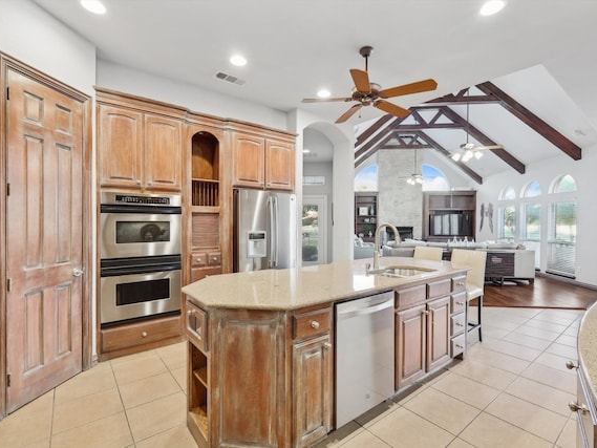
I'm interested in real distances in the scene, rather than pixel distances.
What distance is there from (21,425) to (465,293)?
359 centimetres

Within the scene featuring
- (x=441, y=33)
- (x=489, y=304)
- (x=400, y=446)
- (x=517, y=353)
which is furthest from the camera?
(x=489, y=304)

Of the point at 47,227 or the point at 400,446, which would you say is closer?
the point at 400,446

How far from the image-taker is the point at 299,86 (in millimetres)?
3770

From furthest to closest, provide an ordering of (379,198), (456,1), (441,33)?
1. (379,198)
2. (441,33)
3. (456,1)

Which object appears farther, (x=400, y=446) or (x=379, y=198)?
(x=379, y=198)

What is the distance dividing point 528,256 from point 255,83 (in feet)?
20.8

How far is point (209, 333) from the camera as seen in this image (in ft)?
5.53

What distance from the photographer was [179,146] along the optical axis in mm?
3349

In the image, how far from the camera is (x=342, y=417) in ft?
6.28

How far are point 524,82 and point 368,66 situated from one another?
13.2ft

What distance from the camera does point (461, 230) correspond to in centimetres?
1155

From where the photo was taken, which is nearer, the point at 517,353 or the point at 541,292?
the point at 517,353

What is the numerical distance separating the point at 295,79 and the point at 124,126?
1918 mm

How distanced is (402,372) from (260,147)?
3.05m

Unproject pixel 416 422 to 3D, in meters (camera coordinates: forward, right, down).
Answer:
(2.05, 0.80, 1.35)

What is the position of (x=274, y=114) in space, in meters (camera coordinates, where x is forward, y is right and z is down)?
(4.57, -0.36, -1.64)

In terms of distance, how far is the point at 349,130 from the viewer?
5.24 m

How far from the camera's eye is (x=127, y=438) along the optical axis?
1.93 m

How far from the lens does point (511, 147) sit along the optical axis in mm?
8173

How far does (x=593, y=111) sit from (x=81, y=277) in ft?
22.4

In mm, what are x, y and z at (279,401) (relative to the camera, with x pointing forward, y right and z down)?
(1653, -101, 965)

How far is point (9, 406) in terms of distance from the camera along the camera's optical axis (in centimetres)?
215
